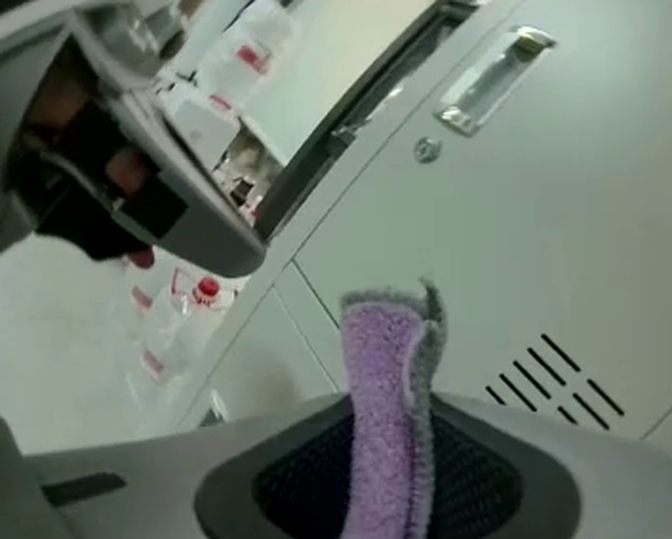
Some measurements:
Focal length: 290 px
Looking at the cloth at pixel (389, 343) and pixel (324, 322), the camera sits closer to the cloth at pixel (389, 343).
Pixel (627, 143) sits 10.5 centimeters from the camera.
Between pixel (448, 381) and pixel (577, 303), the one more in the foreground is pixel (577, 303).
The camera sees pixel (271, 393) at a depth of 24.6 centimeters.
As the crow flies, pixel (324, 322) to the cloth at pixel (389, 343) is 12.8 centimeters.
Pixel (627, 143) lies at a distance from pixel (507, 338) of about 14.0 centimeters.
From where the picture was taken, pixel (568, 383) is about 11.8 centimeters away.
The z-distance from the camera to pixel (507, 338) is 14.2 centimeters.
